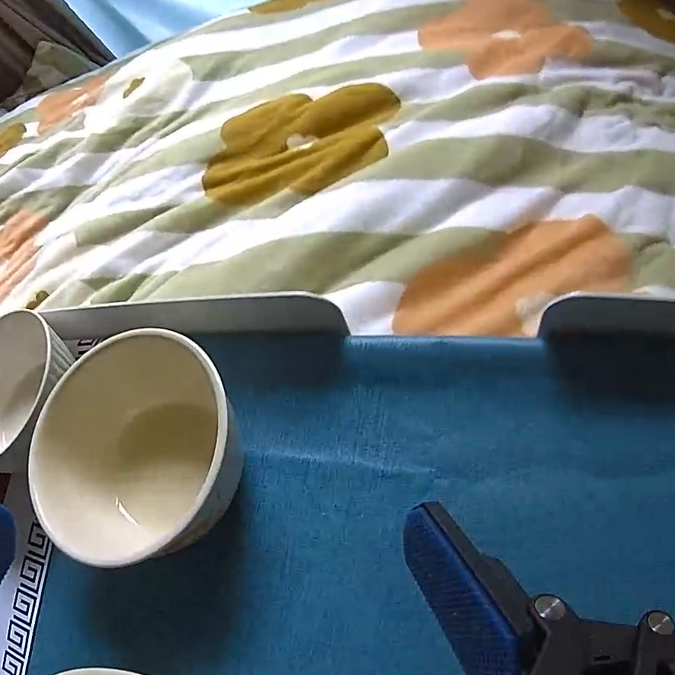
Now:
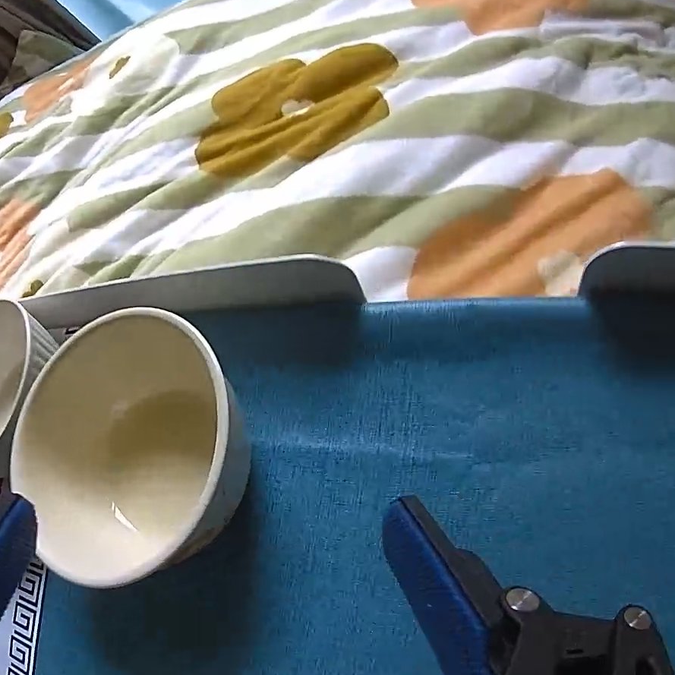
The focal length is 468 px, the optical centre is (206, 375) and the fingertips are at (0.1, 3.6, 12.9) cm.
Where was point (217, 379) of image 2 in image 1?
[219, 395]
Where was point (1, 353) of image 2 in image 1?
[17, 361]
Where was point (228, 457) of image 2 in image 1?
[224, 463]
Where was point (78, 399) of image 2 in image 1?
[92, 406]
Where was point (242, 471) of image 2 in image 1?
[234, 476]
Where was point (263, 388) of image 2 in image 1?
[256, 405]
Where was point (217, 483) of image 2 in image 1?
[212, 485]
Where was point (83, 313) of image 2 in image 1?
[93, 328]
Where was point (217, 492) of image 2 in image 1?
[211, 493]
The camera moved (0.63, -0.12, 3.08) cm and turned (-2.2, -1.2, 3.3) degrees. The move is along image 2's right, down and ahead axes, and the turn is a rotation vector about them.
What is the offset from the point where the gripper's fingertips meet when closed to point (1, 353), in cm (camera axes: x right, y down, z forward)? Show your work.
Match in image 1: (17, 361)
Lens distortion: too large to triangulate
Depth ≈ 29.1 cm
Right of the camera ≈ -13.7 cm
Down from the camera ≈ -1.5 cm
Offset = (right, down, depth) - fingertips = (-13.7, -1.5, 29.1) - (0.1, 3.6, 12.9) = (-13.8, -5.1, 16.2) cm
Is that point where the fingertips would close? no
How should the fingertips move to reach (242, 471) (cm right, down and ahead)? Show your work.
Match in image 1: (234, 476)
Lens distortion: small
Corrected for the turn = (234, 476) rotated by (2.2, 1.2, -3.3) degrees = (249, 455)
Disparity in y = 455 - 471 = -16 px
Pixels from centre = 455 - 375 = 80 px
Depth = (focal length * move down - pixels from centre * move ahead) / disparity = (468 * (-0.12) - 80 * 3.08) / (-16) = (-56.16 - 246.4) / (-16) = -302.56 / (-16) = 18.9 cm
Right of the camera = (x - centre x) * depth / focal length = (242 - 206) * 18.9 / 468 = 1.5 cm
Down from the camera = (y - centre y) * depth / focal length = (471 - 375) * 18.9 / 468 = 3.9 cm
Offset = (right, down, depth) - fingertips = (1.5, 3.9, 18.9) - (0.1, 3.6, 12.9) = (1.4, 0.3, 6.0) cm
Is that point where the fingertips would close? no
